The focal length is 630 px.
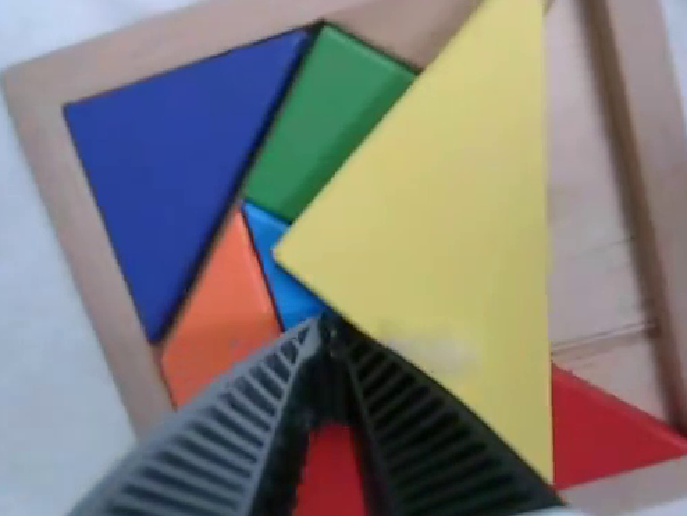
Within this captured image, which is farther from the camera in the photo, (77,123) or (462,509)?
(77,123)

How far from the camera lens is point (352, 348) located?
0.120m

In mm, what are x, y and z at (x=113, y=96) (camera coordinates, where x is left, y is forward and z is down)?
(46, 126, -32)

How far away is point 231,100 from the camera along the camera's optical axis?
125mm

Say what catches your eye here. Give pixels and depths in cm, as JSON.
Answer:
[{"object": "wooden tray", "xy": [666, 173], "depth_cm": 12.4}]

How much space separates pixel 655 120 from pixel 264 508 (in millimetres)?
101

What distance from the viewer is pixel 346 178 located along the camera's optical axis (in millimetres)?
121

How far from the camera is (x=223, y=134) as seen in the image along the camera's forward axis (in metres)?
0.126

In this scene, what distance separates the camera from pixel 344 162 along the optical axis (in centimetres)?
12.5

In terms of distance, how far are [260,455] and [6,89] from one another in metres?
0.092

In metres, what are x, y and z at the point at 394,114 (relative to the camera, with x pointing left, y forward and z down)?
(-0.010, 0.118, -0.027)

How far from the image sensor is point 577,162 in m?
0.126

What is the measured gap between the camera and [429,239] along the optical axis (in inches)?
4.89

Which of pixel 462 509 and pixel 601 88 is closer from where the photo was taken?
pixel 462 509

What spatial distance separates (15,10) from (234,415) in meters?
0.094

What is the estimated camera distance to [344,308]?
12.7cm

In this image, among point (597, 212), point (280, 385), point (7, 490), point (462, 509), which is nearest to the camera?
point (462, 509)

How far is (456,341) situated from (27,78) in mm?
102
